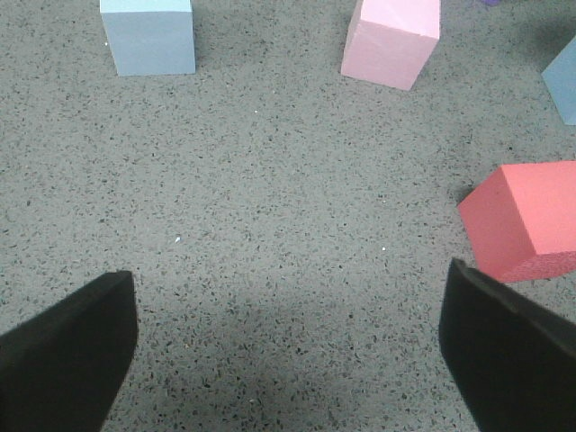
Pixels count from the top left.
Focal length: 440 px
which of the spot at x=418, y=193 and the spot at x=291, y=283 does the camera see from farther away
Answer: the spot at x=418, y=193
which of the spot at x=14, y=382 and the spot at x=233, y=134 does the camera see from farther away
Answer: the spot at x=233, y=134
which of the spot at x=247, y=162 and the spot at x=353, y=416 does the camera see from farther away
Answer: the spot at x=247, y=162
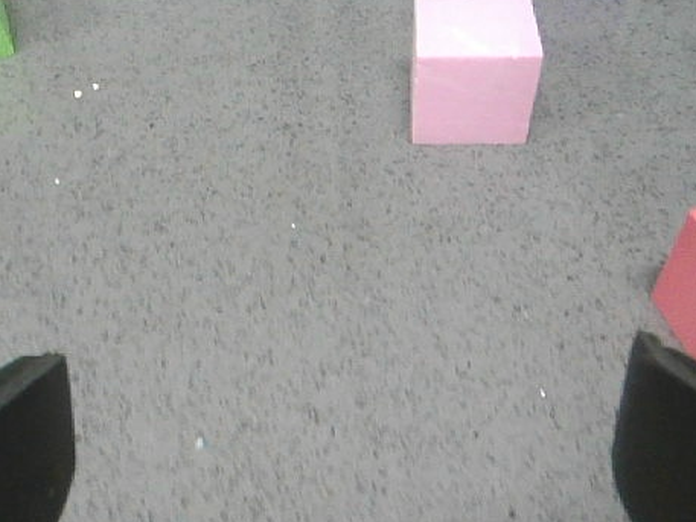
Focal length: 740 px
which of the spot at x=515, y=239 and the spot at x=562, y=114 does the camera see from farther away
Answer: the spot at x=562, y=114
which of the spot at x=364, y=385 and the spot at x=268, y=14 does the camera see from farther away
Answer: the spot at x=268, y=14
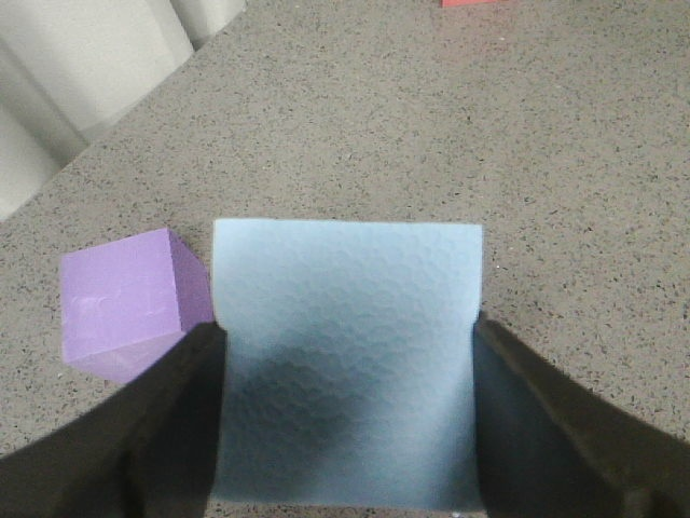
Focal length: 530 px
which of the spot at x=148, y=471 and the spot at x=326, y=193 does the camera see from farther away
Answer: the spot at x=326, y=193
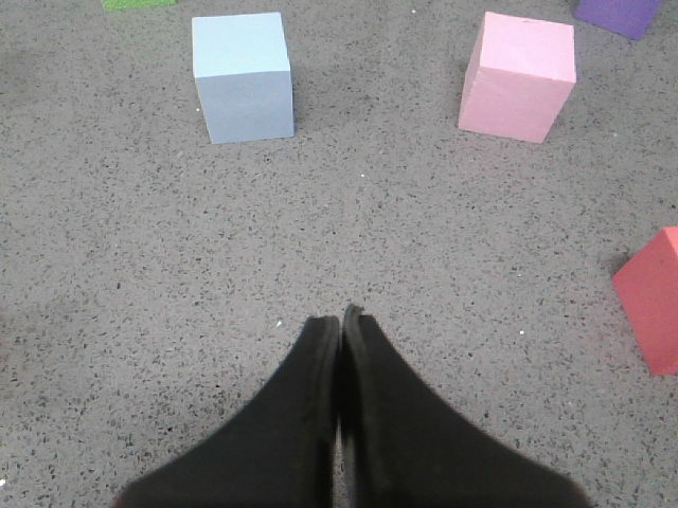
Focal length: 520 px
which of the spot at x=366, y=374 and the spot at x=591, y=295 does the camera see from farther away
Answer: the spot at x=591, y=295
